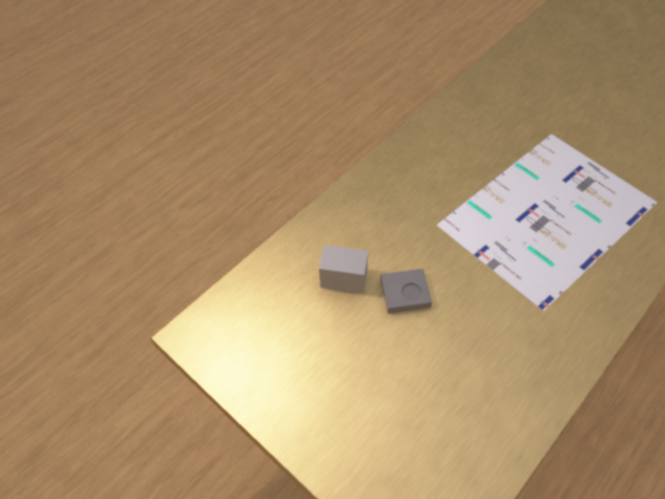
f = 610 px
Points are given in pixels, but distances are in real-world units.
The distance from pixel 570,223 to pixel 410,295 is 29.9 centimeters.
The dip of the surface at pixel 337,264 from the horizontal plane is 0°.
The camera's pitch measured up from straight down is 34°.
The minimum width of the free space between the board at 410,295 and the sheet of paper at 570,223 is 8.4 centimeters.
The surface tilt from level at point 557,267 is 0°.
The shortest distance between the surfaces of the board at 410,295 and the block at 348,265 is 2.1 centimeters.
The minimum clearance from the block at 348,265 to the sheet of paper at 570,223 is 14.1 centimeters.
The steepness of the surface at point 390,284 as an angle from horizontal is 0°.
